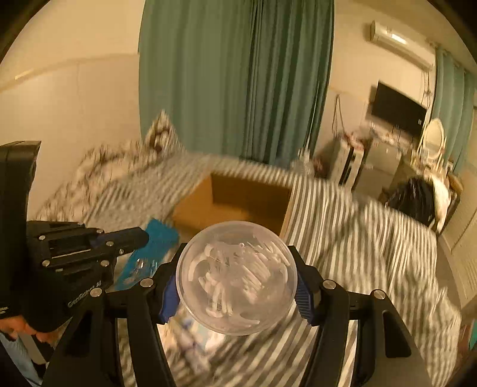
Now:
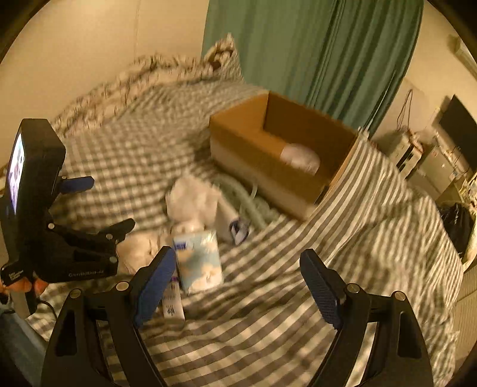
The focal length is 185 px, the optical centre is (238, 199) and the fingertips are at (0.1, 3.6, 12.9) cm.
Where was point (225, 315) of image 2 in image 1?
[237, 356]
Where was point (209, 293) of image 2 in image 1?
[220, 347]
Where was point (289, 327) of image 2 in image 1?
[282, 348]
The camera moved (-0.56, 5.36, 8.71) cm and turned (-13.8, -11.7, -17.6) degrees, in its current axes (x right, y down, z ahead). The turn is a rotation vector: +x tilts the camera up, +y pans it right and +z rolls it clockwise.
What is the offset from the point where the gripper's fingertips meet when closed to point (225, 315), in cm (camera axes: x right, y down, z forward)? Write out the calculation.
Match in image 1: (237, 356)
Lens distortion: too large to triangulate
Estimated depth ≈ 18.1 cm
Right of the camera ≈ -1.4 cm
Down from the camera ≈ 13.3 cm
From the fingertips = (right, down, depth) - fingertips = (-1.4, 13.3, 18.1) - (0.1, 3.6, 12.9) = (-1.5, 9.7, 5.2) cm
Would the fingertips close on that exact spot? no
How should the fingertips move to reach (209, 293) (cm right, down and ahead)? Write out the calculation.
Match in image 1: (220, 347)
Lens distortion: too large to triangulate
Estimated depth ≈ 21.2 cm
Right of the camera ≈ -3.7 cm
Down from the camera ≈ 12.1 cm
From the fingertips = (right, down, depth) - fingertips = (-3.7, 12.1, 21.2) - (0.1, 3.6, 12.9) = (-3.8, 8.5, 8.3) cm
Would the fingertips close on that exact spot? no
